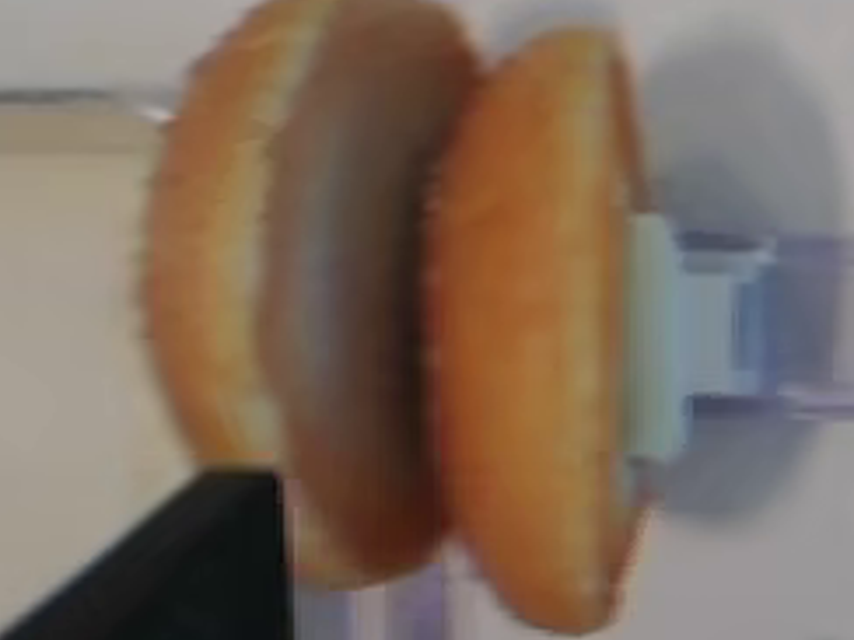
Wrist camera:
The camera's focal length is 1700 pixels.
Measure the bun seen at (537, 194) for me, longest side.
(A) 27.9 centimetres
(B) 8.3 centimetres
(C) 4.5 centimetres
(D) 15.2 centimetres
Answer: (B)
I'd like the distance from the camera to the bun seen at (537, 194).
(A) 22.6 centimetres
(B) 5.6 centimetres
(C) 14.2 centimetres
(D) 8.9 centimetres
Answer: (A)
